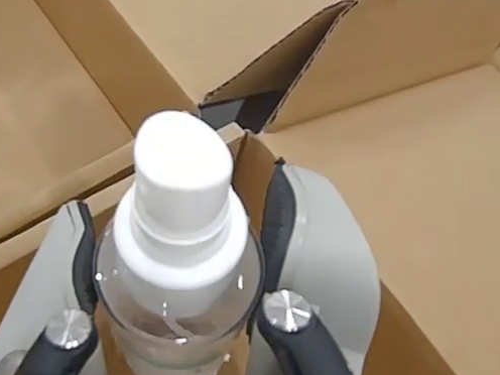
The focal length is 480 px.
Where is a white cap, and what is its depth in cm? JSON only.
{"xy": [182, 223], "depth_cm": 8.6}
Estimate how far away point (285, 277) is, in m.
0.102
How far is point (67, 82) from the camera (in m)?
0.262
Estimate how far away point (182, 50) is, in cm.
19.4
